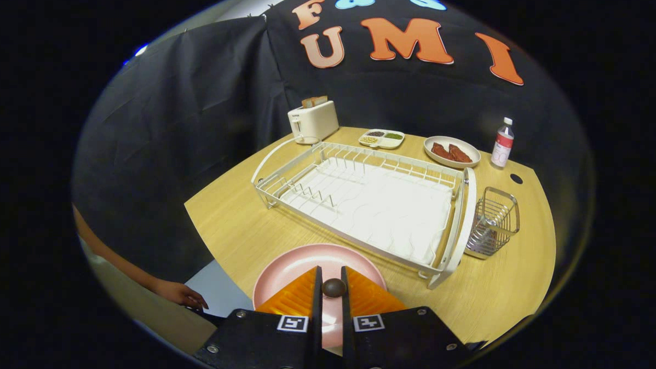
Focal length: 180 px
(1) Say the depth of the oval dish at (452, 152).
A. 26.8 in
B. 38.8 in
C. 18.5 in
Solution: C.
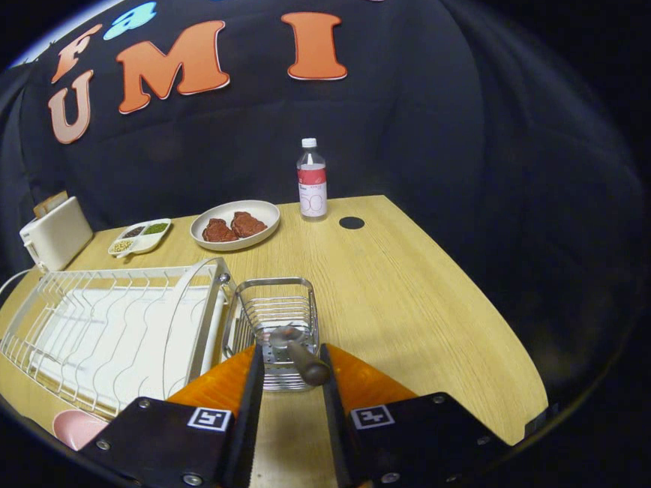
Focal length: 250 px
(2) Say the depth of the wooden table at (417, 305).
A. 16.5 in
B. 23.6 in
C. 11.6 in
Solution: C.
